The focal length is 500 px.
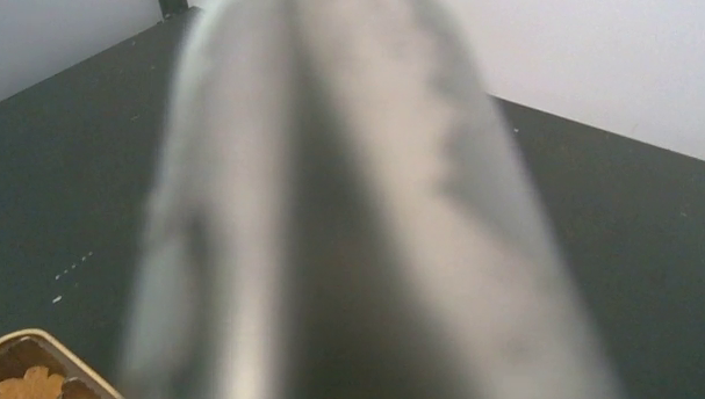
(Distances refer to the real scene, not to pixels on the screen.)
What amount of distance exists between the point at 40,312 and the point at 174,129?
0.21m

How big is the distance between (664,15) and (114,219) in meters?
0.50

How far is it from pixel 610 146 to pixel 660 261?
14.2 centimetres

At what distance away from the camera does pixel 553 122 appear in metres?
0.51

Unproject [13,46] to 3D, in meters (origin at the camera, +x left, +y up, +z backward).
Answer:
(0.398, 0.180, -0.591)

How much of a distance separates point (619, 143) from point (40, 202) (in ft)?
1.73

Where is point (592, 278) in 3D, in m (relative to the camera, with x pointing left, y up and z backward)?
(-0.175, -0.058, -0.362)

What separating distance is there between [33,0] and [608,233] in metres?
0.66

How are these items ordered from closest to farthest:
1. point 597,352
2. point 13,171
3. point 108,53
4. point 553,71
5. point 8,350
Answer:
1. point 8,350
2. point 597,352
3. point 13,171
4. point 553,71
5. point 108,53

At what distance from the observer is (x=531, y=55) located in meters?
0.51

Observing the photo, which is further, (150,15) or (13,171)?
(150,15)

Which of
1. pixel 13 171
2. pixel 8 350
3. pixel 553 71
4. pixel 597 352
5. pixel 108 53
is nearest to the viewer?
pixel 8 350

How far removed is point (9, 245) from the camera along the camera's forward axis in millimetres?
395

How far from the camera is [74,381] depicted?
25.9 centimetres

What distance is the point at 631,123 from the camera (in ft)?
1.63

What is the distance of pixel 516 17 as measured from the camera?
49.6 centimetres

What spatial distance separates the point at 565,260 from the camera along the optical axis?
37.4 centimetres

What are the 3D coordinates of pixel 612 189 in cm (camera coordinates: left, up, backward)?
(-22.7, 0.9, -43.0)

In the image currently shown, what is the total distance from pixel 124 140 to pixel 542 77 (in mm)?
427

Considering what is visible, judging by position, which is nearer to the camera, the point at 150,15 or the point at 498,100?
the point at 498,100

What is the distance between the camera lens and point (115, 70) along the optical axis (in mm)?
590

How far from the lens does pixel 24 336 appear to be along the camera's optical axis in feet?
0.90

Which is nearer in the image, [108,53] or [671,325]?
[671,325]
